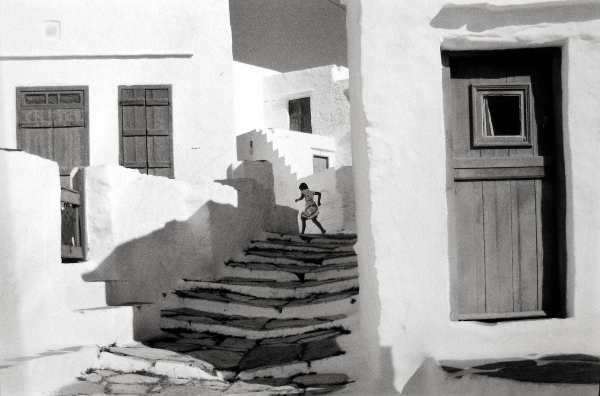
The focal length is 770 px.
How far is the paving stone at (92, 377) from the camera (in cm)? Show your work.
Edges: (81, 377), (102, 377)
Physical size ≈ 14.9 cm
Size in the image = 102 − 81 = 21 px
Distance = focal length × physical size / size in the image = 770 × 14.9 / 21 = 546.3 cm
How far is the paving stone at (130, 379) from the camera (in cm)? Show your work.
Edges: (106, 379), (160, 379)
Physical size ≈ 39.3 cm
Size in the image = 160 − 106 = 54 px
Distance = focal length × physical size / size in the image = 770 × 39.3 / 54 = 560.4 cm
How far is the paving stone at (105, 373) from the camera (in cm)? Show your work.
Edges: (94, 371), (116, 372)
Physical size ≈ 15.8 cm
Size in the image = √((116 − 94)² + (372 − 371)²) = 22 px
Distance = focal length × physical size / size in the image = 770 × 15.8 / 22 = 553.0 cm
